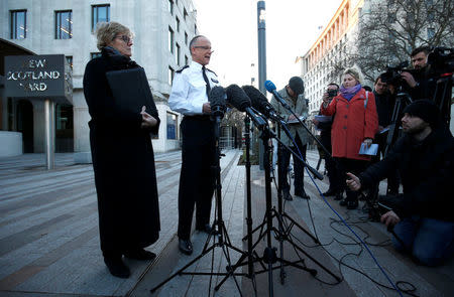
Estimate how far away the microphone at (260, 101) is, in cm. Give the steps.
Opposite edges: (246, 85), (274, 121)
Real span across the view: about 35.5 cm
Span in the image = sqrt((274 - 246)^2 + (121 - 85)^2) = 46 px
Focal length: about 260 px
Depth = focal length * real span / span in the image = 260 * 35.5 / 46 = 200.7 cm
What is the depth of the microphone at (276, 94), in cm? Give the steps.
Opposite edges: (265, 81), (289, 107)
Real span across the view: about 30.8 cm
Span in the image = sqrt((289 - 265)^2 + (107 - 81)^2) = 35 px
Depth = focal length * real span / span in the image = 260 * 30.8 / 35 = 228.8 cm
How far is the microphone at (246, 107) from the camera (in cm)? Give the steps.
Opposite edges: (225, 88), (267, 122)
Real span across the view: about 36.6 cm
Span in the image = sqrt((267 - 225)^2 + (122 - 88)^2) = 54 px
Depth = focal length * real span / span in the image = 260 * 36.6 / 54 = 176.2 cm
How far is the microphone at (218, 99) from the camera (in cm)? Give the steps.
Opposite edges: (217, 85), (217, 116)
Real span across the view: about 20.7 cm
Span in the image = 116 - 85 = 31 px
Depth = focal length * real span / span in the image = 260 * 20.7 / 31 = 173.6 cm
